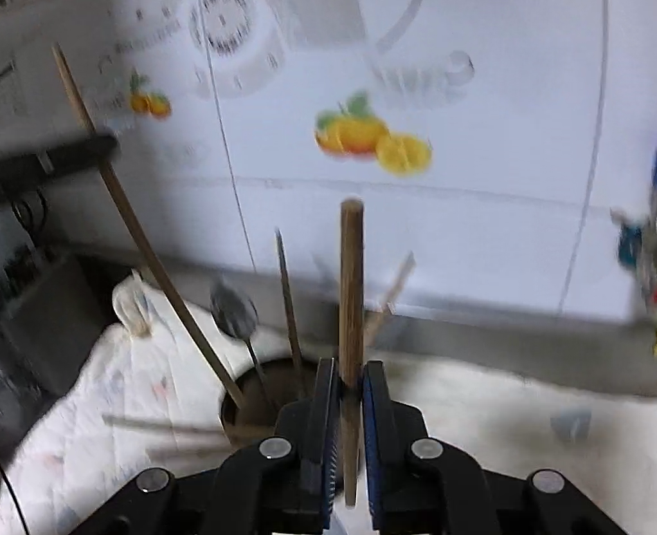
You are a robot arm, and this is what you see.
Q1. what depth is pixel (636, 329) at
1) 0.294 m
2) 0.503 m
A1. 1) 0.294 m

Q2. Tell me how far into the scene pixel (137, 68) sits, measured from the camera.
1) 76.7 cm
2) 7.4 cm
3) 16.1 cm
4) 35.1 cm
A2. 4) 35.1 cm

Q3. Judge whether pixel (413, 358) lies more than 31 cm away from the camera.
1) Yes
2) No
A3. 1) Yes

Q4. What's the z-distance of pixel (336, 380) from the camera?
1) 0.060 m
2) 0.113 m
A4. 2) 0.113 m

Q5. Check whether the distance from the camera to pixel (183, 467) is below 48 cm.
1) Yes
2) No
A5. 1) Yes

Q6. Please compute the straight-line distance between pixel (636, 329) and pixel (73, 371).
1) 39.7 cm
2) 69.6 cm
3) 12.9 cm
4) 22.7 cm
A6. 2) 69.6 cm

